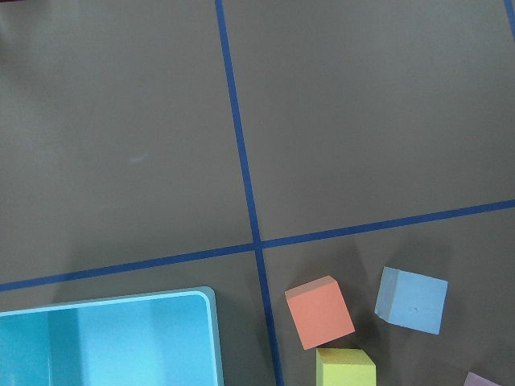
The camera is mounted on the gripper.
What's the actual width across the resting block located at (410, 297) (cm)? I'd say 7.6 centimeters.
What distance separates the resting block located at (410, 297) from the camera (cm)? It's roughly 42.8 centimeters from the lens.
